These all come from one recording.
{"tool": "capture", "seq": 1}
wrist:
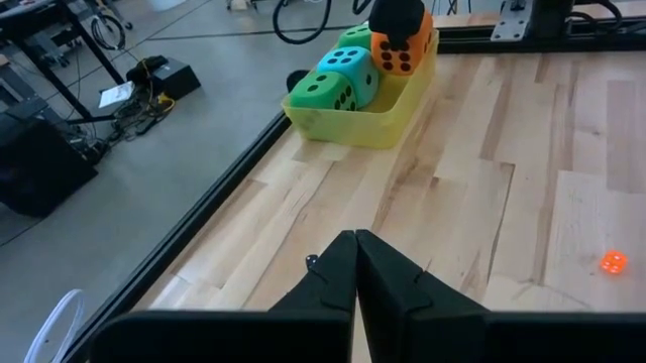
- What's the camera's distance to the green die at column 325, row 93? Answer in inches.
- 18.5 inches
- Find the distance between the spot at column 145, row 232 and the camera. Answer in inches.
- 72.4 inches
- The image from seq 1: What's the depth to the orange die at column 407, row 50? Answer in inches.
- 18.6 inches
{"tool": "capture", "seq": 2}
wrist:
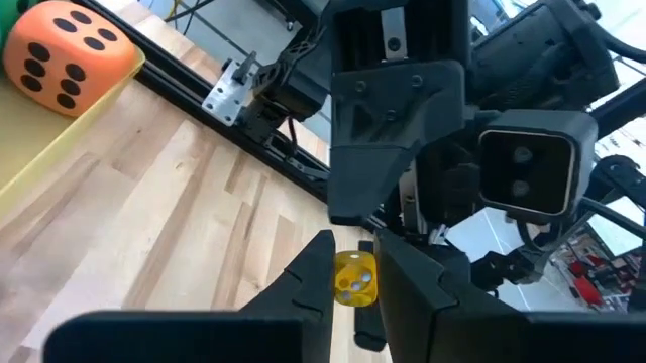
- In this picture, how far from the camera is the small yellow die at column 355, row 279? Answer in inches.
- 3.9 inches
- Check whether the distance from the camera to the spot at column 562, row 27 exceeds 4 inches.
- yes
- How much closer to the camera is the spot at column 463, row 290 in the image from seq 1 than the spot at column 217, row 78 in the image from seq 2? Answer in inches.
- 10.2 inches
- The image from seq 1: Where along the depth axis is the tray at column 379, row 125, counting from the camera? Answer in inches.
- 17.6 inches
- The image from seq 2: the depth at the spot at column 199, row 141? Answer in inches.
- 17.7 inches
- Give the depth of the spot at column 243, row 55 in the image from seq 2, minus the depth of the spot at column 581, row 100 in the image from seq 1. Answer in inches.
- 80.8 inches
